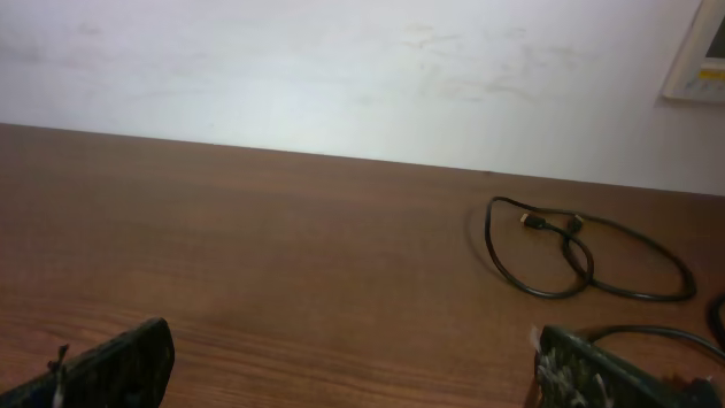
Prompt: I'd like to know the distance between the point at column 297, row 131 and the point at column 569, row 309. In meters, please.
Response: 0.46

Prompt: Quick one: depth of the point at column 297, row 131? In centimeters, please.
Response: 62

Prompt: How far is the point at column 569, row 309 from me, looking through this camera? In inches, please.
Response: 14

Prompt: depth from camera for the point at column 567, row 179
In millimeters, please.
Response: 605

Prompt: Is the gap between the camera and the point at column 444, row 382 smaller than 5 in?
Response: no

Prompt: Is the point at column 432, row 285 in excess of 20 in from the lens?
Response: no

